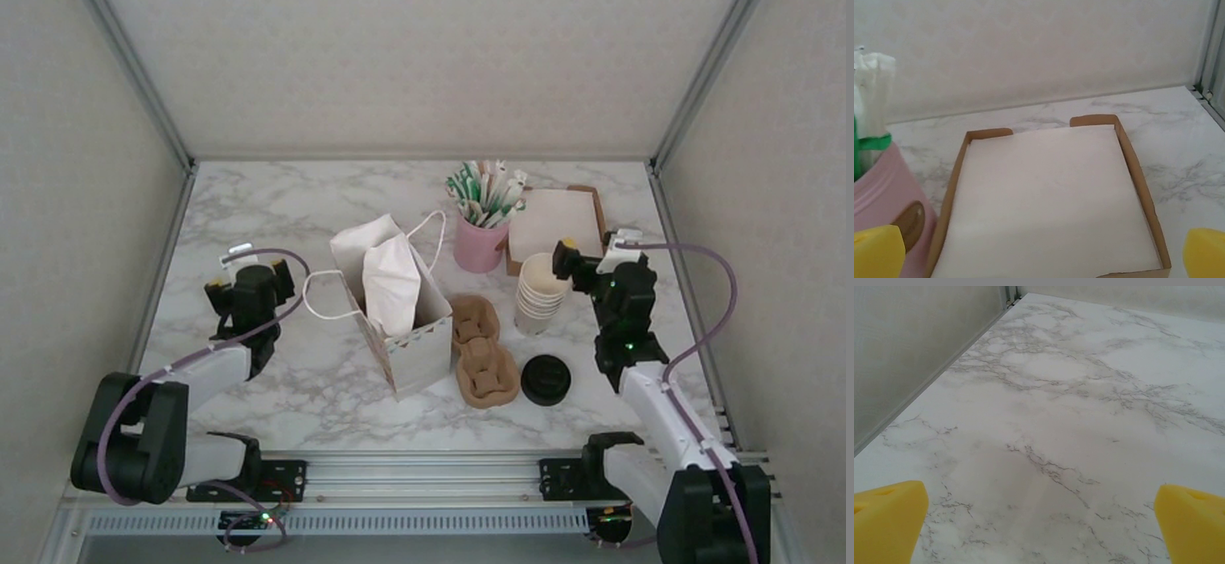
(1) What forward distance along the approach axis separates the fingertips from the napkin box at <1049, 201>?
Solution: About 170 millimetres.
(2) Tell me the sideways offset of the napkin box at <1049, 201> relative to the end effector.
Solution: Right 6 millimetres.
